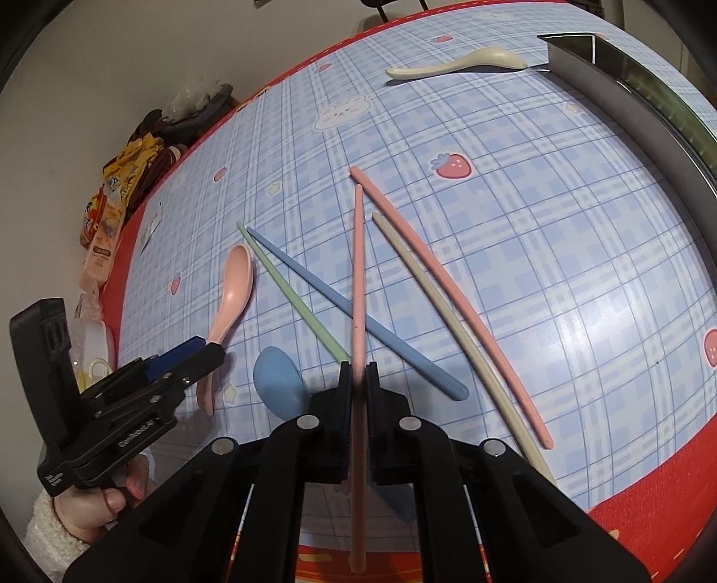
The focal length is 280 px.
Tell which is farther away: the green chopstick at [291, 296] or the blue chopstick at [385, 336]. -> The green chopstick, by depth.
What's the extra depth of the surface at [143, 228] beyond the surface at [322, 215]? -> The gap is 0.24 meters.
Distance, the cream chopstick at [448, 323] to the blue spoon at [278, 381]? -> My estimate is 0.11 meters.
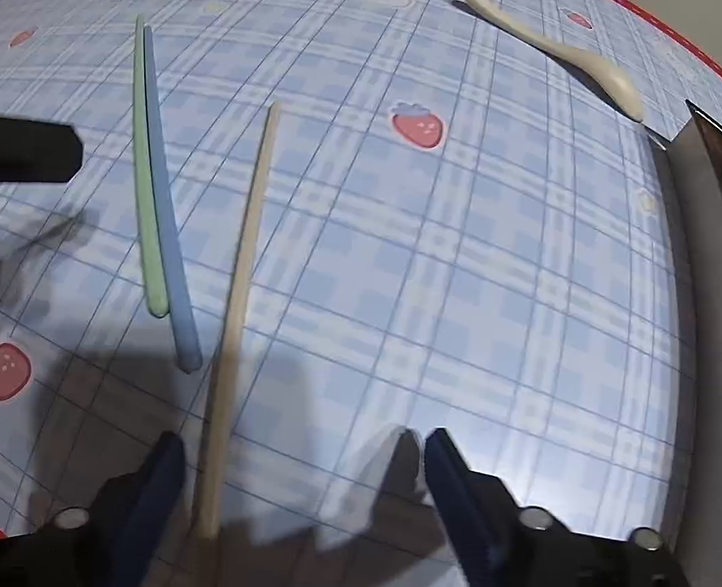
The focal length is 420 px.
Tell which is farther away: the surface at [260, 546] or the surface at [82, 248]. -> The surface at [82, 248], by depth.
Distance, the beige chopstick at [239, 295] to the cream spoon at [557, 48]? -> My estimate is 0.26 meters.
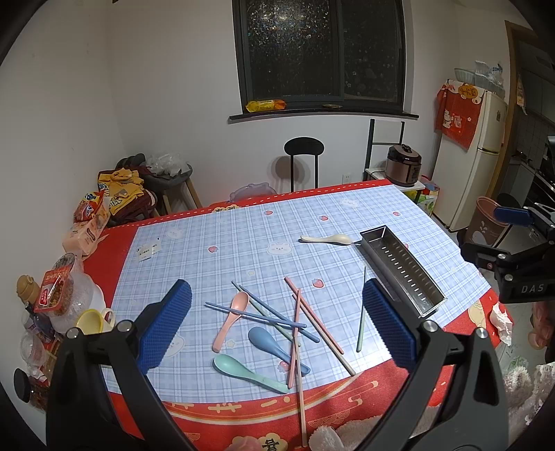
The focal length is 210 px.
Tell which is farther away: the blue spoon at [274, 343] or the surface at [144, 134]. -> The surface at [144, 134], by depth.
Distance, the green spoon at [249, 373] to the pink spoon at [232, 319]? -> My estimate is 0.12 meters.
